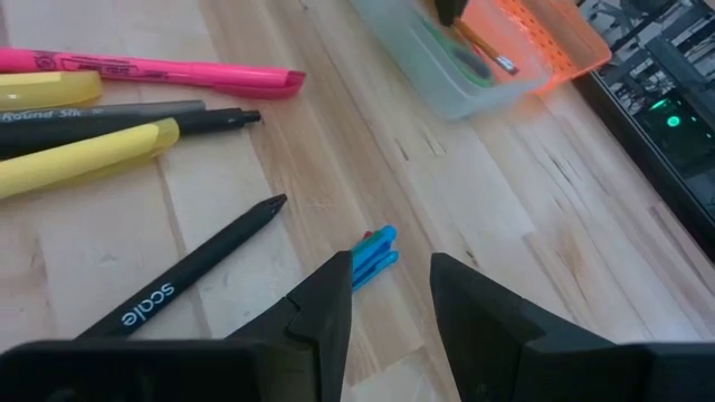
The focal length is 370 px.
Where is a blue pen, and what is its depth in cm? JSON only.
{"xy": [374, 256], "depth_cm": 17.4}
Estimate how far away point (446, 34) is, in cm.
31.2
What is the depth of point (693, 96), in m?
2.184
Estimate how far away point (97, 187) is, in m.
0.143
